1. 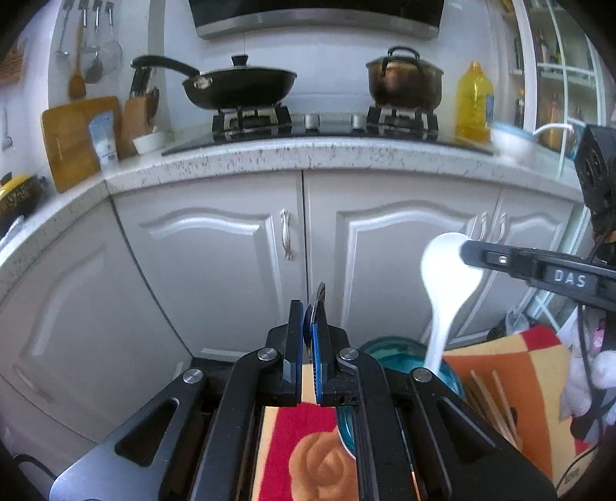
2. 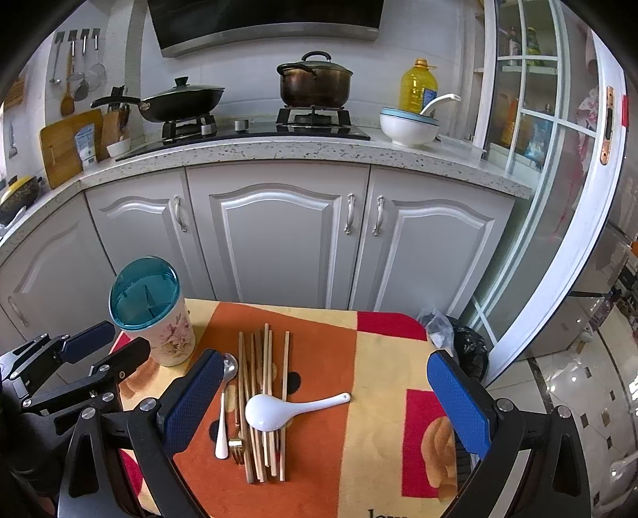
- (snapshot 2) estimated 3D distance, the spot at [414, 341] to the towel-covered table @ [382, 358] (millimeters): 73
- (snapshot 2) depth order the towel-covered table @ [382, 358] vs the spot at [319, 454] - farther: towel-covered table @ [382, 358]
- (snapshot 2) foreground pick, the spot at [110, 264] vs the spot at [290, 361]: spot at [290, 361]
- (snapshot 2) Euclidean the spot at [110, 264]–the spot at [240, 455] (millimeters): 868
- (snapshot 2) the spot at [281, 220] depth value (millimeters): 590
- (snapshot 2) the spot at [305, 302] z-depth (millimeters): 780
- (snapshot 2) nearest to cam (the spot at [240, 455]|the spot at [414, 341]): spot at [240, 455]
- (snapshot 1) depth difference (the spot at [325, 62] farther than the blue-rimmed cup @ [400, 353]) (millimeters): 500
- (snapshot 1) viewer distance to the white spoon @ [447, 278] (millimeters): 155
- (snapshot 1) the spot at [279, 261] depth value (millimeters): 497
